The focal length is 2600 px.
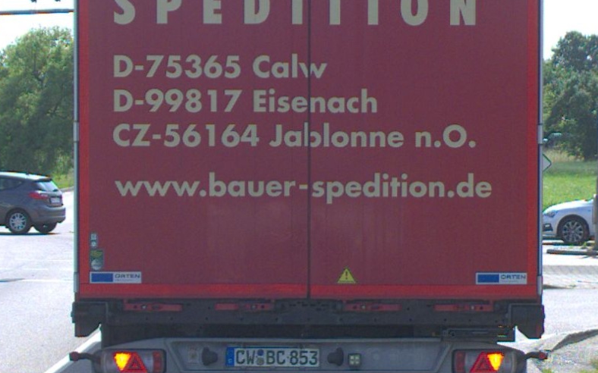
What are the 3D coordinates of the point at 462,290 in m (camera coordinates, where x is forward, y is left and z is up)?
(13.95, -0.88, -0.56)

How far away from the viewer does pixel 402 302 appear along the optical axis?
45.6ft

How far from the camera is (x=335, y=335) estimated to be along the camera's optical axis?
635 inches

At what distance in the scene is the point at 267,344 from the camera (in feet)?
52.8

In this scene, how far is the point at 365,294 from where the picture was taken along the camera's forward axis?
45.7 feet

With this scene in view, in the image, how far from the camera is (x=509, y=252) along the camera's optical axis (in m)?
13.9

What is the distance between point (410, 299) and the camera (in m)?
13.9

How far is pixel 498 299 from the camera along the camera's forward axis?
1392 centimetres

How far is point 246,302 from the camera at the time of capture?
46.1 ft

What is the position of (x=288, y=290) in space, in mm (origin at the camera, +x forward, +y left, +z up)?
(13907, 56, -555)

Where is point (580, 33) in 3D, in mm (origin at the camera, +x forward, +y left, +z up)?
(13847, -1498, 809)

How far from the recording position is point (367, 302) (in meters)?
13.9
